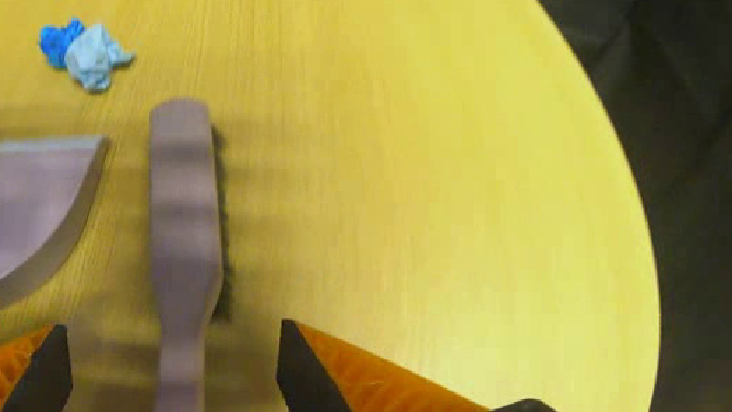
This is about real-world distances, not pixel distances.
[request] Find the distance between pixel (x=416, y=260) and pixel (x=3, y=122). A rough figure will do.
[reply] Around 13 inches.
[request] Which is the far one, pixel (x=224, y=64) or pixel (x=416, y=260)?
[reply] It would be pixel (x=224, y=64).
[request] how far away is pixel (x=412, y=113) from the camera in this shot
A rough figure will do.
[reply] It's roughly 13 inches from the lens.
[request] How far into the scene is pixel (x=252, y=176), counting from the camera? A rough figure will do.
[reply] Estimated at 11 inches.
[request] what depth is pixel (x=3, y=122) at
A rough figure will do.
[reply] Approximately 10 inches.
